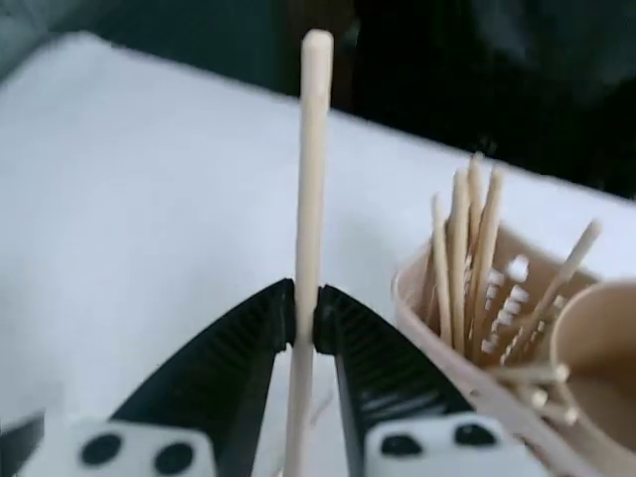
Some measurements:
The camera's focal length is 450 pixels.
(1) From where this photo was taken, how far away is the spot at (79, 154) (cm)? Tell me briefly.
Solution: The depth is 52.7 centimetres.
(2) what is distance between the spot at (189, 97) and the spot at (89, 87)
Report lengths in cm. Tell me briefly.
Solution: About 14.4 centimetres apart.
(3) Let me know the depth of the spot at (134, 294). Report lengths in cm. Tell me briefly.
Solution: About 41.5 centimetres from the camera.
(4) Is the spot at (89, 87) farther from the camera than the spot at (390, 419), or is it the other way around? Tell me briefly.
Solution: The spot at (89, 87), I'd say.
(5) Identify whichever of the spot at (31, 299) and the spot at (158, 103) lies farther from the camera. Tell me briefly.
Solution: The spot at (158, 103) sits farther back.
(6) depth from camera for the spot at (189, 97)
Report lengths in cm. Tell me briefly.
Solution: I'd estimate 56.6 centimetres.
